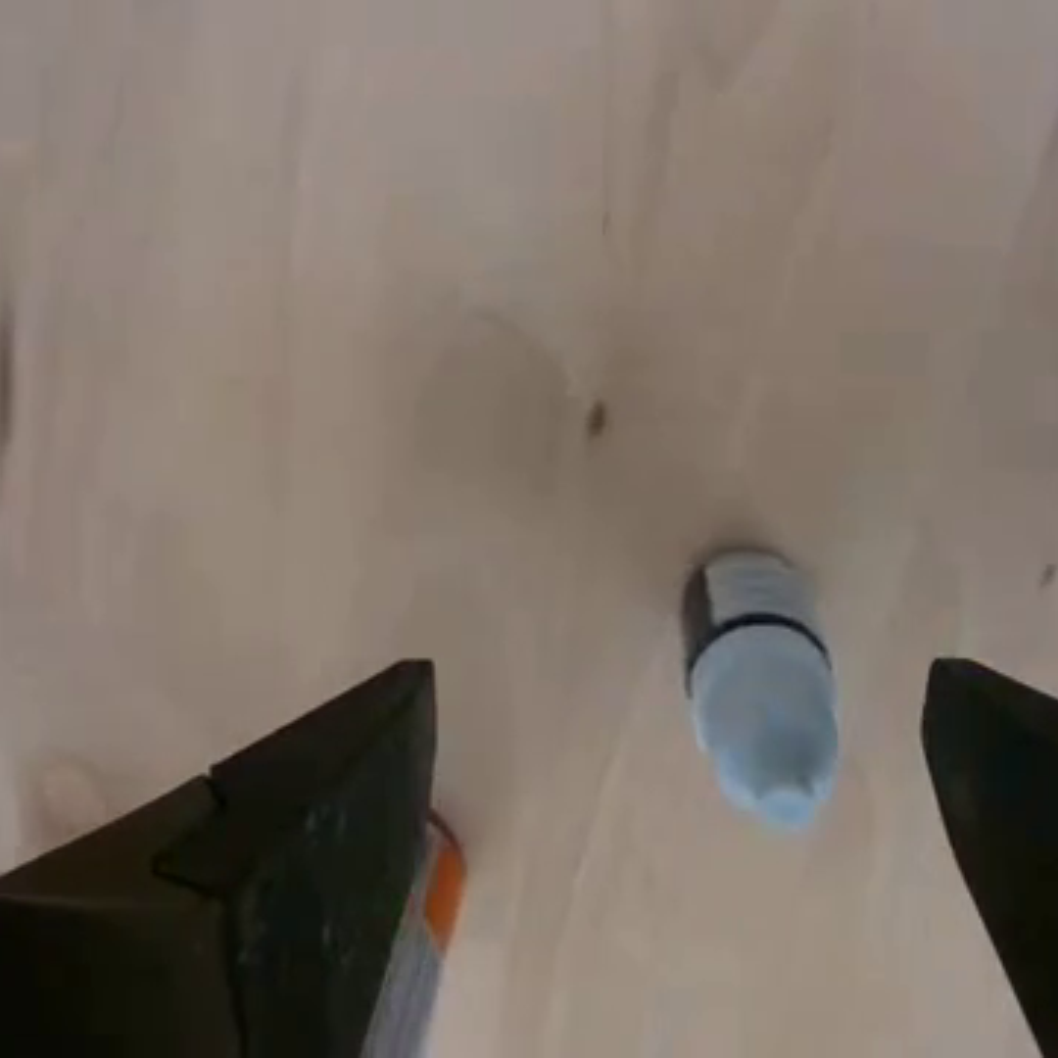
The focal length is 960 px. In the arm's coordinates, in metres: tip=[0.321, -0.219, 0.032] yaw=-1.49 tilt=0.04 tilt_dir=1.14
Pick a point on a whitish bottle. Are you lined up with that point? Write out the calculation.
Whitish bottle: at (756, 677)
Going straight down, the gripper lands at: (639, 584)
Gap right in the image ≈ 0.014 m
Gap up in the image ≈ -0.001 m
Image right, in the arm's axes = (cos(yaw), sin(yaw)) = (cos(-1.49), sin(-1.49)) = (0.081, -0.997)
Image up, in the arm's axes = (-sin(yaw), cos(yaw)) = (0.997, 0.081)
Move = gap right · image right + gap up · image up = 0.014 · (0.081, -0.997) + (-0.001) · (0.997, 0.081) = (0.000, -0.014) m
Goal = tip + move = (0.321, -0.219) + (0.000, -0.014) = (0.321, -0.233) m
Distance to move = √(0.000² + (-0.014)²) = 0.014 m
Lined up (within 0.02 m)? 0.014 < 0.02, so yes
